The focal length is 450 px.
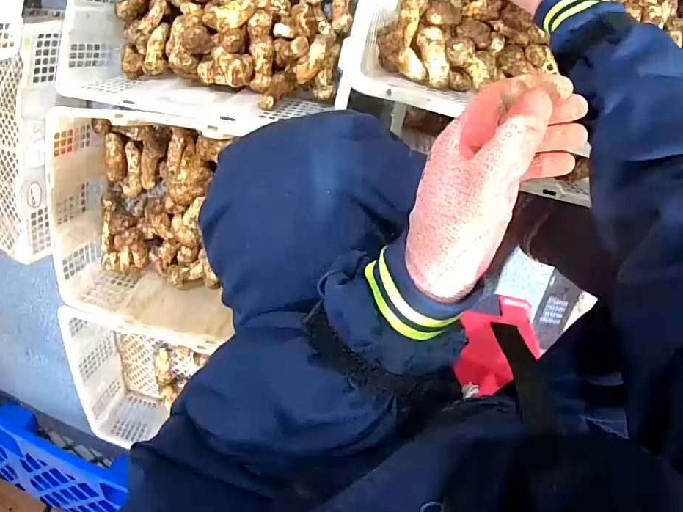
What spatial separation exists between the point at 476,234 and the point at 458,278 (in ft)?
0.09

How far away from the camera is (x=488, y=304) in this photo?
80.8 cm

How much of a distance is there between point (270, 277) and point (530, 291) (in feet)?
2.17

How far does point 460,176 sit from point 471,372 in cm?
45.7

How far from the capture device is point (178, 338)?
0.71 metres

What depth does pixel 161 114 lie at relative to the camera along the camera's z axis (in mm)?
579

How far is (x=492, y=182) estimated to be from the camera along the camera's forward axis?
0.21m

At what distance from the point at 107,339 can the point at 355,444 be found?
2.673ft

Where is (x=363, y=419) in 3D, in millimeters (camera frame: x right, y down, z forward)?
(9, 96, 252)

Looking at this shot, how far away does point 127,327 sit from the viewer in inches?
28.05

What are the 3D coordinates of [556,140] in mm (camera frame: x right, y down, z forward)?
(134, -72, 253)

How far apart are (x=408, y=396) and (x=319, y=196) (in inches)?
5.41

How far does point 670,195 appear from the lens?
22.5 centimetres

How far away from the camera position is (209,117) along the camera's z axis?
0.58m

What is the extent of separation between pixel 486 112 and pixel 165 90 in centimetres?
54.1

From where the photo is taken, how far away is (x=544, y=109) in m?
0.21

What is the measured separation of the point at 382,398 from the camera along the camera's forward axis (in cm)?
25.9

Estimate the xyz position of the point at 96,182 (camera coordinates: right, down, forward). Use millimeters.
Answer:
(-477, -124, 767)
